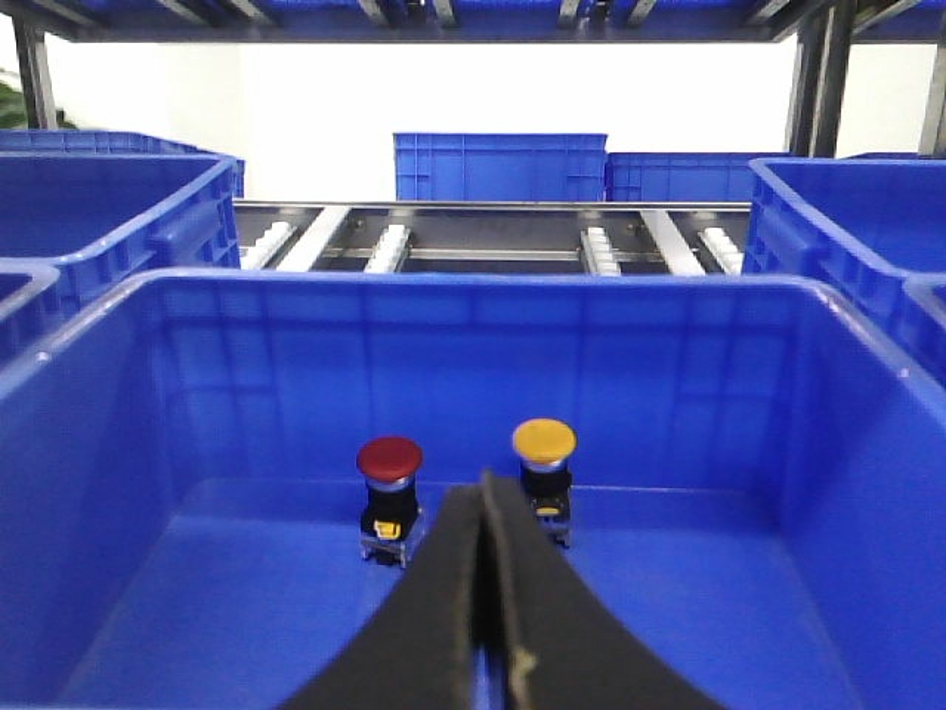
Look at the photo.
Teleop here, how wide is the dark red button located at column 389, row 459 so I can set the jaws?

39 mm.

